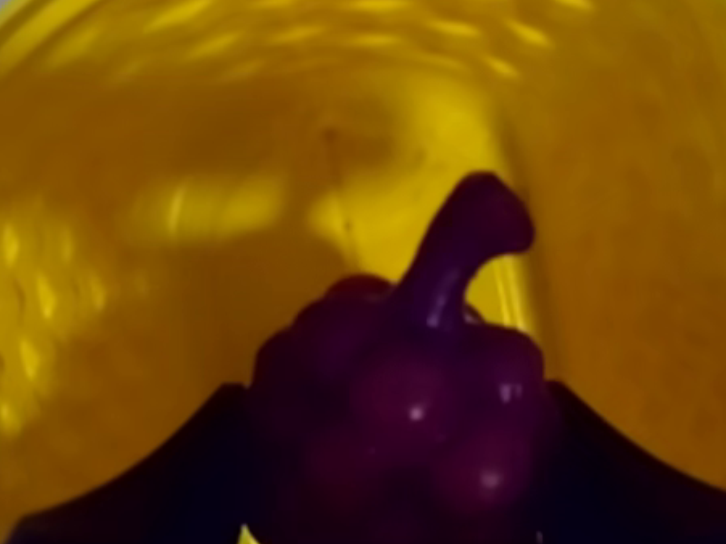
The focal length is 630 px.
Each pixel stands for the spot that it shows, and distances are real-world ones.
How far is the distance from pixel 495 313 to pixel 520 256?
0.072 feet

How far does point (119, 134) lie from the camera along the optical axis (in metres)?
0.179

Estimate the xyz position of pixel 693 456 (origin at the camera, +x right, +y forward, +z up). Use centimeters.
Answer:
(8.9, 14.7, -5.0)

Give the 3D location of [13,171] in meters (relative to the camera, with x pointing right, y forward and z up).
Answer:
(-0.094, 0.147, 0.027)

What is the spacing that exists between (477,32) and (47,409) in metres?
0.166

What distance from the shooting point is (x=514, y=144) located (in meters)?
0.210

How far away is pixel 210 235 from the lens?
0.724ft

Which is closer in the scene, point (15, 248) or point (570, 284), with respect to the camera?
point (15, 248)

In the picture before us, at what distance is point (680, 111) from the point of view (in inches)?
4.97

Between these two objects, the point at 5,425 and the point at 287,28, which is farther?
the point at 287,28

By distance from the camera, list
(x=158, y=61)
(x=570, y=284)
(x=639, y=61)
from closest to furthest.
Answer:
(x=639, y=61) < (x=158, y=61) < (x=570, y=284)

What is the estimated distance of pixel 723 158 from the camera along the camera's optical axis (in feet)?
0.382

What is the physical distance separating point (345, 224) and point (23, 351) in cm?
11.7

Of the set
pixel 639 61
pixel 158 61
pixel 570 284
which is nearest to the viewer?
pixel 639 61

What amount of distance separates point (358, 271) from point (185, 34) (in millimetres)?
101

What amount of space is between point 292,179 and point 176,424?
0.314ft

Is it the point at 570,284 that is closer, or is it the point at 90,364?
the point at 90,364

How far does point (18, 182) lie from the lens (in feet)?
0.491

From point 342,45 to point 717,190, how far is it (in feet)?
0.407

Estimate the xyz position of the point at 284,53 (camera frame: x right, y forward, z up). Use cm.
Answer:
(-2.5, 19.0, 7.0)

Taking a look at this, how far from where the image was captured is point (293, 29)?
176 mm

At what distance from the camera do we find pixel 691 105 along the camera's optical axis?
12.2cm

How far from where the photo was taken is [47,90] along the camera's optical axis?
0.463ft
